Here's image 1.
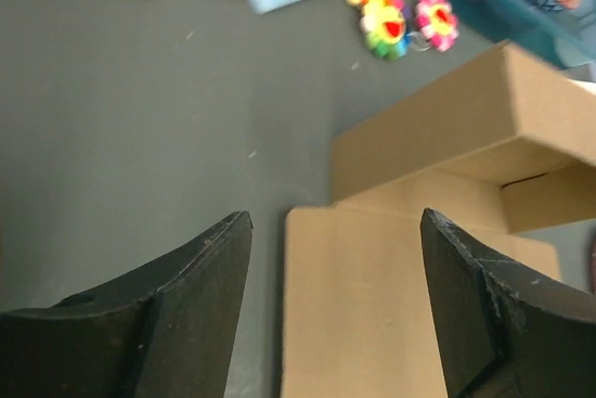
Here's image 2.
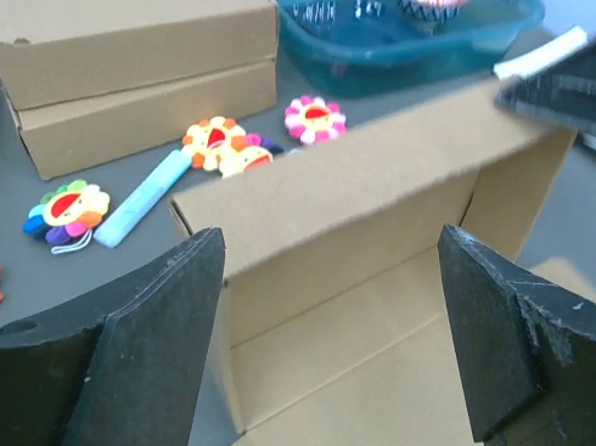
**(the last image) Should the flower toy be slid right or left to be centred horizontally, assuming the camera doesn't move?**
Right

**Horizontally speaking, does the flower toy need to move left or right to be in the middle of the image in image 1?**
Left

